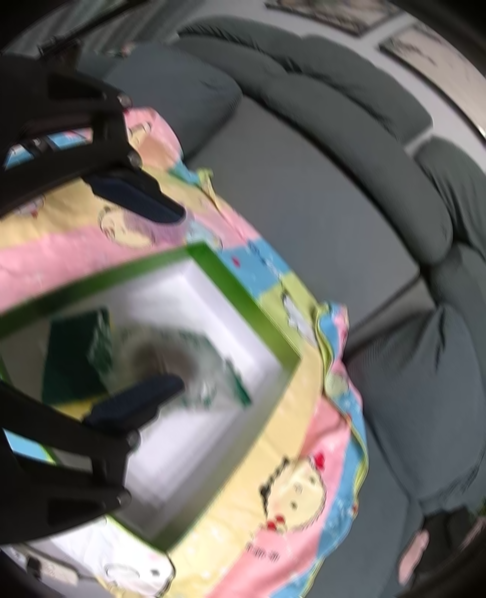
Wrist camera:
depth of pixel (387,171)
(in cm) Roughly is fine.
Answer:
43
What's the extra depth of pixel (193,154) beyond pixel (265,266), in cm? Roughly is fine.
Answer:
9
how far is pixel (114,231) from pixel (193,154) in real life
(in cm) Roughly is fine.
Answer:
50
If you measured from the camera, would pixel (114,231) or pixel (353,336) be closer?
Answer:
pixel (114,231)
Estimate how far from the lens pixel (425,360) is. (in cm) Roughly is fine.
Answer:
37
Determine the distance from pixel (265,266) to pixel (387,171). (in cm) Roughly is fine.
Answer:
42
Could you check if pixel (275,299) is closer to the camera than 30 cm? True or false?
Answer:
False
